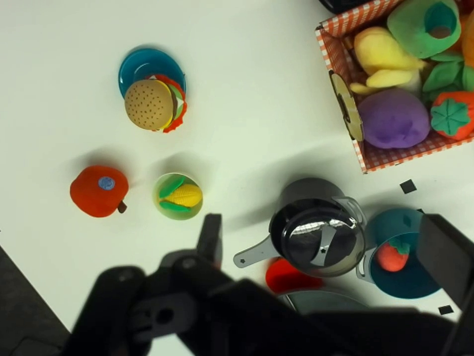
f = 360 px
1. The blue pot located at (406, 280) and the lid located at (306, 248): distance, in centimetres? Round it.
Roughly 18 cm
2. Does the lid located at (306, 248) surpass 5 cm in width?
Yes
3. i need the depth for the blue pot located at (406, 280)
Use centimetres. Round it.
Roughly 55 cm
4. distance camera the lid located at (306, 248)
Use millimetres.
Roughly 496 mm
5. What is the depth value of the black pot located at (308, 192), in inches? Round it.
Roughly 19 in
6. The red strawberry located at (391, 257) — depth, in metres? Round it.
Roughly 0.54 m
